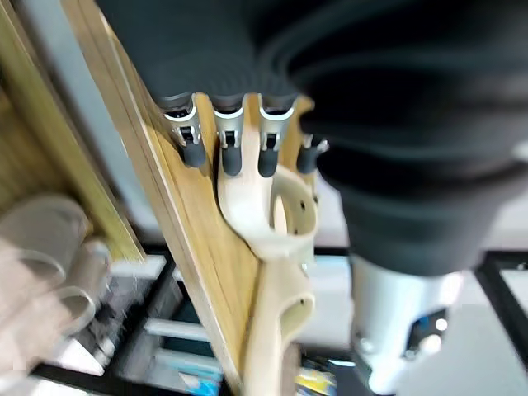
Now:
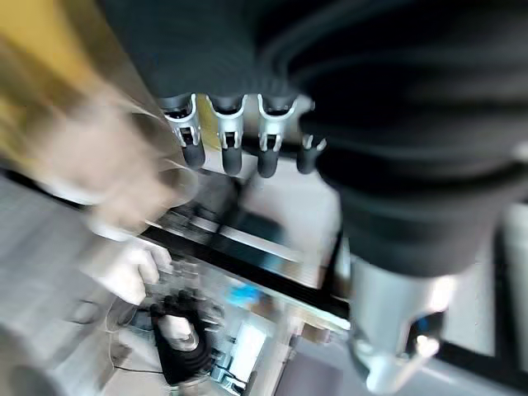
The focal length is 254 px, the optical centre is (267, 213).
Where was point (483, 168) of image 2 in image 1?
on the gripper
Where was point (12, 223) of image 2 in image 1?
out of view
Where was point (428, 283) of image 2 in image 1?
on the gripper
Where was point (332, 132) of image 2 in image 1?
on the gripper
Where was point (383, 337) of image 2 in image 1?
on the gripper
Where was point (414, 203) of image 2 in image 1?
on the gripper
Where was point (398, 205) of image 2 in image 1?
on the gripper
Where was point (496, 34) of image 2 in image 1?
on the gripper
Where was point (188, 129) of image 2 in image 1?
on the gripper
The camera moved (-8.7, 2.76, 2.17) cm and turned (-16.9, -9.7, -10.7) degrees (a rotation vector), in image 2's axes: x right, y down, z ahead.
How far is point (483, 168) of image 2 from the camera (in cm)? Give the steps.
Same point in image 1: it moves with the camera, so can't triangulate
Depth ≈ 5.1 cm
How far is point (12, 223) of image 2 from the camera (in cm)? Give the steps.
Same point in image 1: out of view, so can't triangulate
Depth ≈ 61.6 cm
